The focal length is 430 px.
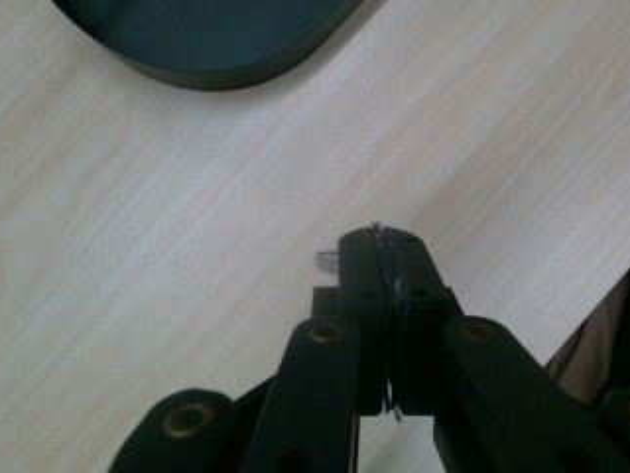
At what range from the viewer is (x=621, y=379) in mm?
273

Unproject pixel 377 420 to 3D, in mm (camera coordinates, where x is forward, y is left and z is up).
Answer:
(226, -33, -98)

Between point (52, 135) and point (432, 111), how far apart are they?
0.622 feet

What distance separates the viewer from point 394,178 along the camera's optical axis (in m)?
0.22

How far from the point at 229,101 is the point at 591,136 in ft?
0.63

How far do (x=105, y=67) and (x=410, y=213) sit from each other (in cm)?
16.8

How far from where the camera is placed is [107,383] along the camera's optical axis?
22.2cm

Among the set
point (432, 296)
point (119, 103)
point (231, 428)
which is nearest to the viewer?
point (231, 428)

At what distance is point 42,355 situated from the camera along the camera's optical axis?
8.68 inches

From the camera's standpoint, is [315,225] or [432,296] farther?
[315,225]

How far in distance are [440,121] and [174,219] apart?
14.5 centimetres

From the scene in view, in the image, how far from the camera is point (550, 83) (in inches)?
8.62

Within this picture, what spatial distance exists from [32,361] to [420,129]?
22.9 centimetres

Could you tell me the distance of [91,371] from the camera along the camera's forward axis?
222 millimetres

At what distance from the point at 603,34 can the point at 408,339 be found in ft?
0.76

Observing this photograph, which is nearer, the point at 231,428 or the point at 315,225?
the point at 231,428

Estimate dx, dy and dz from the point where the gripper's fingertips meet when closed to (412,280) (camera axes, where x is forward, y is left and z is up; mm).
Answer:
(-26, -4, -1)

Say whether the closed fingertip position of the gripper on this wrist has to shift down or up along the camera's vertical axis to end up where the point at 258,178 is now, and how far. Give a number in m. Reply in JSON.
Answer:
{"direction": "up", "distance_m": 0.037}

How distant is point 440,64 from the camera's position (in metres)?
0.22

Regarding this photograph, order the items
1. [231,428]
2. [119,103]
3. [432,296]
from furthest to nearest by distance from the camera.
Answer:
[119,103] → [432,296] → [231,428]

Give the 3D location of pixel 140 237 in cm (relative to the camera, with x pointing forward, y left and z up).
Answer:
(21.8, 8.7, 0.0)

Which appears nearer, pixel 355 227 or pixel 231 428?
pixel 231 428

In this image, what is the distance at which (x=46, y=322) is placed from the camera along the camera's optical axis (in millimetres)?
220

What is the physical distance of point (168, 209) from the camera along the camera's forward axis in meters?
0.22

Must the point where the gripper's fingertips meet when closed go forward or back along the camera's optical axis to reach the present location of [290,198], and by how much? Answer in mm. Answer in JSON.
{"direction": "forward", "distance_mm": 106}

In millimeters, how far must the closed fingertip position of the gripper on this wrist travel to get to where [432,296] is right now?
33

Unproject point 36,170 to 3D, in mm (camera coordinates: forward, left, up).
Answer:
(216, 136, 32)
